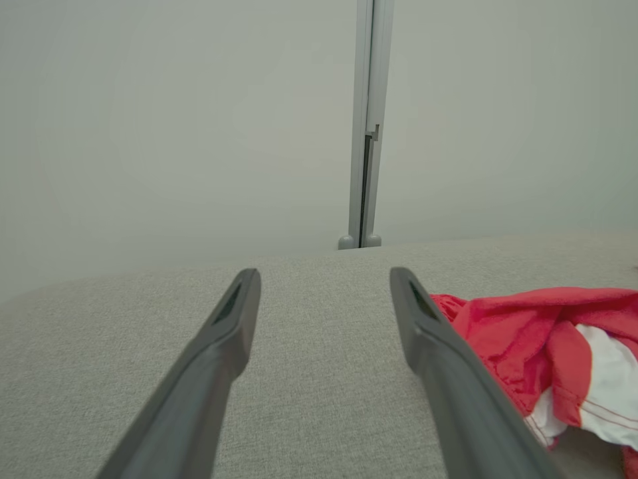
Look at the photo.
Find the depth of the garment seen at (572, 353).
[1] 20.1 cm
[2] 41.5 cm
1
Find the depth of the spot at (103, 59).
[1] 59.8 cm
[2] 39.3 cm
1
Find the depth of the spot at (428, 338).
[1] 1.5 cm
[2] 7.6 cm
[3] 4.4 cm
[4] 2.6 cm
2
